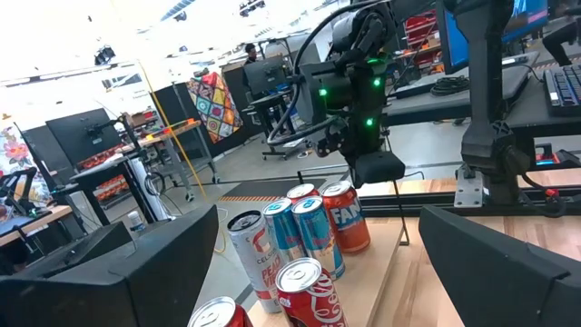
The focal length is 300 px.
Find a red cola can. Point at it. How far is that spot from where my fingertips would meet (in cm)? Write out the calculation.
Where the fingertips would meet: pixel (320, 217), depth ≈ 11.0 cm
Red cola can: pixel (307, 293), depth ≈ 30.5 cm
Forward = object depth - fingertip depth = 30.5 - 11.0 = 19.5 cm
Right of the fingertips ≈ 0.5 cm
Down from the fingertips ≈ 11.4 cm
Distance = √(forward² + right² + down²) = √(19.5² + 0.5² + 11.4²) = 22.6 cm
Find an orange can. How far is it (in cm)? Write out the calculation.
Pixel: (341, 203)
Edges: (335, 182), (357, 250)
Span in pixels = √((357 - 335)² + (250 - 182)²) = 71 px
Physical span ≈ 12.7 cm
Distance = focal length × physical span / span in pixels = 300 × 12.7 / 71 = 53.7 cm
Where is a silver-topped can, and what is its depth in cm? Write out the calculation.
Pixel: (249, 231)
Edges: (245, 269), (280, 253)
Span in pixels = √((280 - 245)² + (269 - 253)²) = 38 px
Physical span ≈ 5.6 cm
Distance = focal length × physical span / span in pixels = 300 × 5.6 / 38 = 44.2 cm
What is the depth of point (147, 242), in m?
0.073
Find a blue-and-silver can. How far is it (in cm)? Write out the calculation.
Pixel: (310, 213)
Edges: (305, 199), (333, 279)
Span in pixels = √((333 - 305)² + (279 - 199)²) = 85 px
Physical span ≈ 13.8 cm
Distance = focal length × physical span / span in pixels = 300 × 13.8 / 85 = 48.7 cm
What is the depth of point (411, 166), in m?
2.951
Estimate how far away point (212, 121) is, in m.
5.966
